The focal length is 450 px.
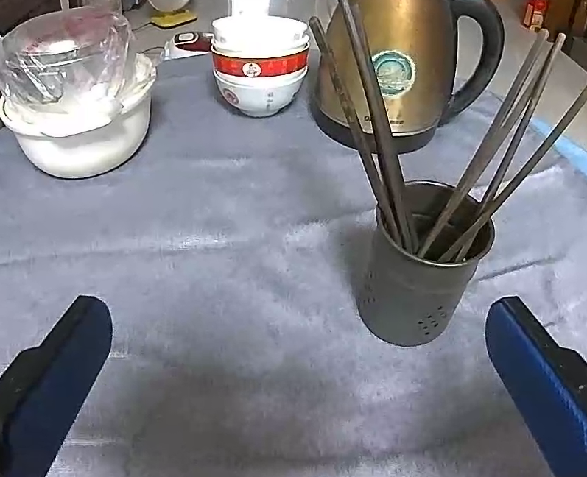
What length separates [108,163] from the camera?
1.454ft

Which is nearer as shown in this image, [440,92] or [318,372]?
[318,372]

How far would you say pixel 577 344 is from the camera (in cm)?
32.4

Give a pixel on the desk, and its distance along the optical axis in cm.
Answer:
(223, 440), 27.6 cm

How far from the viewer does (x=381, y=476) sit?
26.0cm

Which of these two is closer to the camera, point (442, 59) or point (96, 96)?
point (96, 96)

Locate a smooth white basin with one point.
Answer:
(79, 138)

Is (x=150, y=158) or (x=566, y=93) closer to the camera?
(x=150, y=158)

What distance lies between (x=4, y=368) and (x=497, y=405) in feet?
1.209

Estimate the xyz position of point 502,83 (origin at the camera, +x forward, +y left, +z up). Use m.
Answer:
(2.055, -1.086, 0.768)

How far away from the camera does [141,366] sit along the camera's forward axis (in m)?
0.308

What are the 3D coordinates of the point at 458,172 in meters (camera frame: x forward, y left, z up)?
(0.482, -0.186, 0.070)

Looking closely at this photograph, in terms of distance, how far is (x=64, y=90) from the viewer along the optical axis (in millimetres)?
362

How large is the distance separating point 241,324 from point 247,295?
0.092 feet

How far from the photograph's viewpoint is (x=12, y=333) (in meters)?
0.311

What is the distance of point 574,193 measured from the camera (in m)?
0.461

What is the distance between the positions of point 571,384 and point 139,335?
30.8 cm

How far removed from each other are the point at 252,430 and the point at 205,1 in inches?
121.22

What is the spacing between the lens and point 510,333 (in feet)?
0.319

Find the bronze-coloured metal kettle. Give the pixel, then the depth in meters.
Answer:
(396, 50), 0.419 meters
